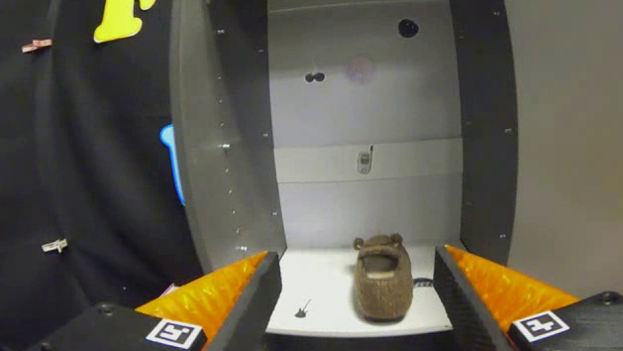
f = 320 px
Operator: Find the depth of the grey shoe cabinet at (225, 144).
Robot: Approximately 40.9cm
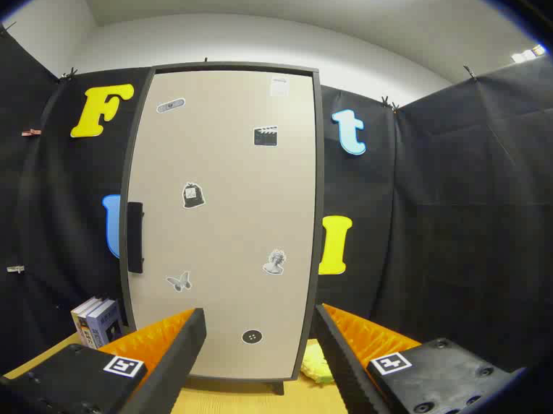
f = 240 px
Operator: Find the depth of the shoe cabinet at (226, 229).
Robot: Approximately 41.8cm
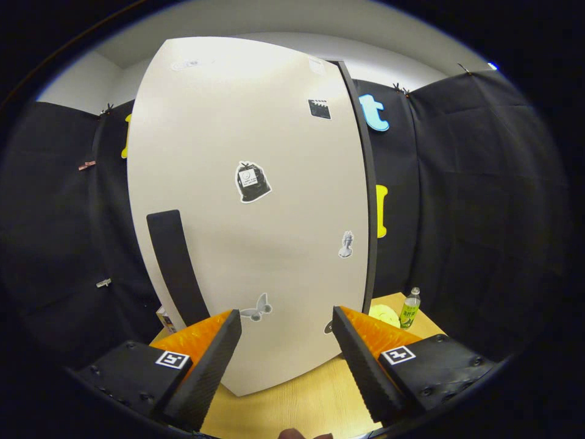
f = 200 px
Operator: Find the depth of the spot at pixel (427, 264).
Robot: Approximately 102.4cm
